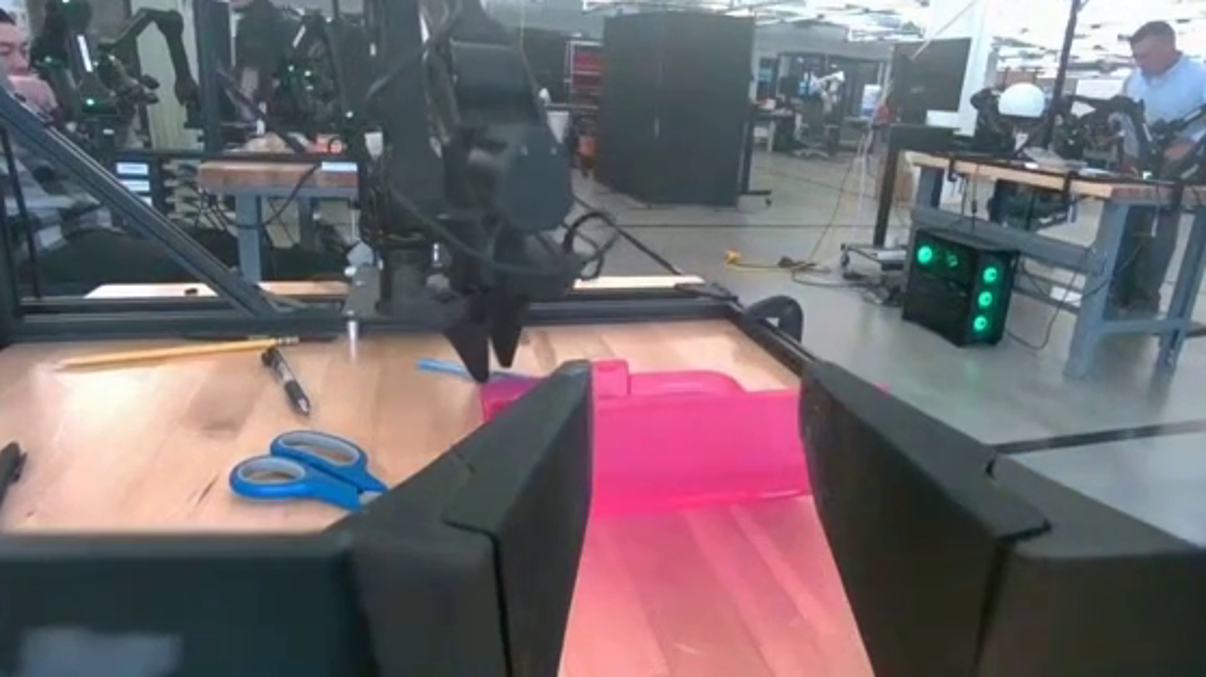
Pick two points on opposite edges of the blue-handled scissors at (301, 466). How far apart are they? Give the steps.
Actual size ≈ 8.0 cm
Edge pixels: (247, 460), (369, 475)
Apparent size = √((369 - 247)² + (475 - 460)²) = 123 px
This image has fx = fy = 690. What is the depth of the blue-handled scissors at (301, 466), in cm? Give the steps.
Distance from the camera = focal length × actual size / apparent size = 690 × 8.0 / 123 = 44.9 cm
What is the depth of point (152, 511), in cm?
40.1
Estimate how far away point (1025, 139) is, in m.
3.358
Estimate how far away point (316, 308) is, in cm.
70.1
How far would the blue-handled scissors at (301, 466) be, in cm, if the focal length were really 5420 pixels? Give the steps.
Distance from the camera = focal length × actual size / apparent size = 5420 × 8.0 / 123 = 352.5 cm
